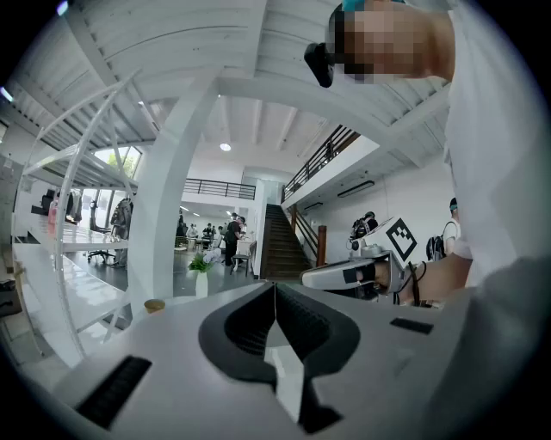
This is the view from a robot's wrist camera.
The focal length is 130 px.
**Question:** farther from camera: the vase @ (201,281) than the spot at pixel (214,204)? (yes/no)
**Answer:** no

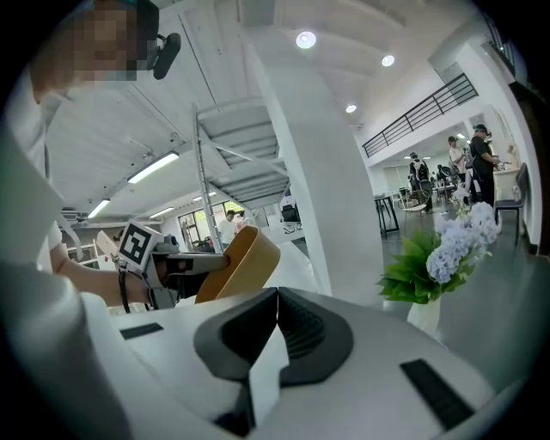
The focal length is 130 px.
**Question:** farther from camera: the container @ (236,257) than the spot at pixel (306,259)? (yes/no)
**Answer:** no

